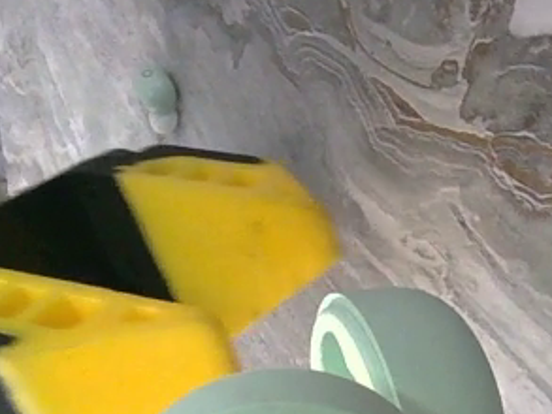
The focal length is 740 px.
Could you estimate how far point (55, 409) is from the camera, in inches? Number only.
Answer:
4.8
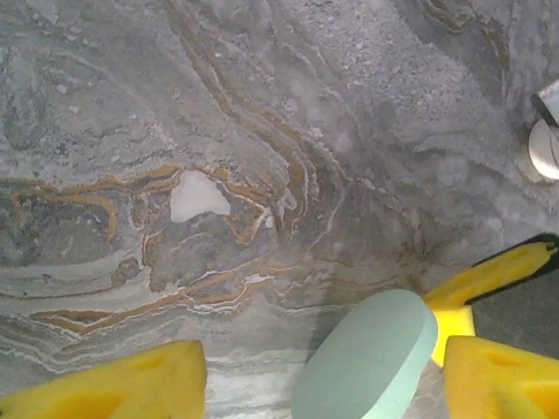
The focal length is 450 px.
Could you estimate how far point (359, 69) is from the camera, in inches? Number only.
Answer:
7.8
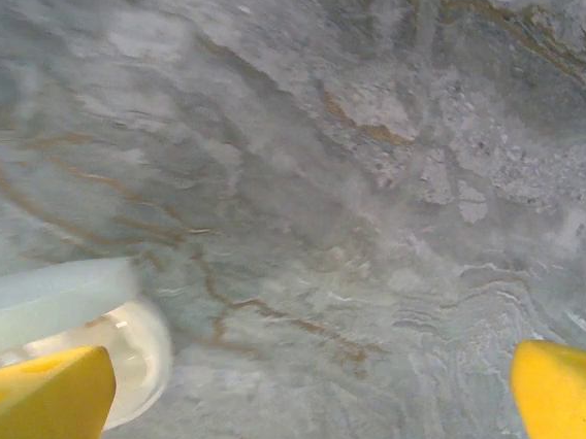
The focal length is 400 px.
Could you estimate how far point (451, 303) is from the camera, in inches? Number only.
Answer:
5.9
